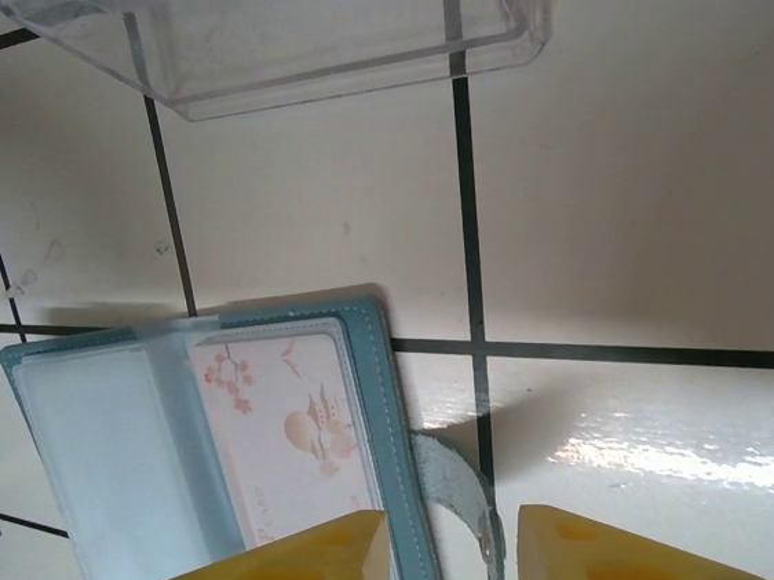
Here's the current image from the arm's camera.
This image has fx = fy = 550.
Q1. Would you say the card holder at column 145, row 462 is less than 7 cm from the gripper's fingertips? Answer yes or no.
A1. no

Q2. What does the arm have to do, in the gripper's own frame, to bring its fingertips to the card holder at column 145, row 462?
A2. left by 10.3 cm / down by 4.9 cm / forward by 7.8 cm

